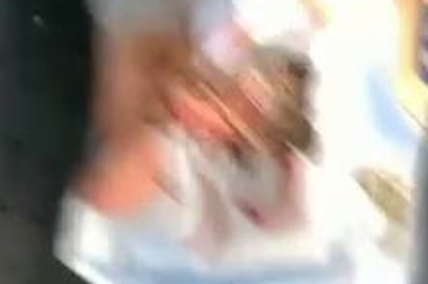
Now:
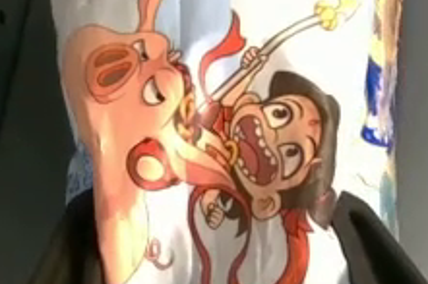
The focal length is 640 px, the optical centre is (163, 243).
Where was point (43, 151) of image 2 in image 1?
hidden
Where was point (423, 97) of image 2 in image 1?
out of view
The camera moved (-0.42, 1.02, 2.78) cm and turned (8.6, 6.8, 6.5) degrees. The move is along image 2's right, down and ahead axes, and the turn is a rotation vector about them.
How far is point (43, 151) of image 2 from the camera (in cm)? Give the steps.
Match in image 1: hidden, so can't triangulate
Estimated depth ≈ 24.6 cm
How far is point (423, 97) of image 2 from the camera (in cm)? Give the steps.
Match in image 1: out of view, so can't triangulate
Estimated depth ≈ 19.5 cm
